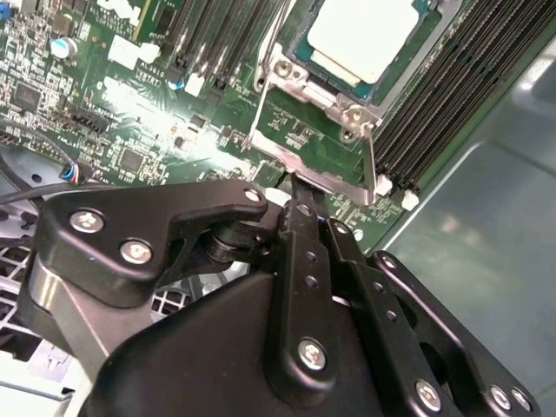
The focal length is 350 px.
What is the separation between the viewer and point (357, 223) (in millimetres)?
225

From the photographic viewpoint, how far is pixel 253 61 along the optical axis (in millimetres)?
174

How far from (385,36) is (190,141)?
0.114 m

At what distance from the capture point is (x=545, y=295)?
0.427 feet

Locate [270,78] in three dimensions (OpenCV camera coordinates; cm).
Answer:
(-0.3, -6.5, 17.4)

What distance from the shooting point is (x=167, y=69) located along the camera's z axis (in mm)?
159

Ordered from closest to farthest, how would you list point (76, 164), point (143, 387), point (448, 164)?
point (143, 387) → point (76, 164) → point (448, 164)

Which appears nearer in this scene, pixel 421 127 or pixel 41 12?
pixel 41 12

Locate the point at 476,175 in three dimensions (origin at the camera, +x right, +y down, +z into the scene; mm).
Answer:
(109, -17, 186)

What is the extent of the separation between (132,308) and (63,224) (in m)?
0.021

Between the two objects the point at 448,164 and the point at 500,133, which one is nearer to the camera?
the point at 500,133

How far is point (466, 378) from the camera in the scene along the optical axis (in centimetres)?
8.5

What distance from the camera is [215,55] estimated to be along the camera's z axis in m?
0.168

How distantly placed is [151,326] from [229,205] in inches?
1.84

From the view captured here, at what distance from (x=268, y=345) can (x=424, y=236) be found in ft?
0.532

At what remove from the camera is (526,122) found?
0.172 m

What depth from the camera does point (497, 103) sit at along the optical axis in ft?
0.623

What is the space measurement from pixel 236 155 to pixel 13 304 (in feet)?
0.475

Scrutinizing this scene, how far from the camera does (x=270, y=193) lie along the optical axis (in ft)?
0.458

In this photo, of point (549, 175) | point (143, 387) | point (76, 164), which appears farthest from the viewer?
point (76, 164)

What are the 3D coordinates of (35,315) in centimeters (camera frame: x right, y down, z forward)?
(-5.2, 2.4, 7.4)

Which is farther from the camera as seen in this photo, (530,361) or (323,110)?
(323,110)

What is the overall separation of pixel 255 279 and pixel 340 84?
12.9 centimetres
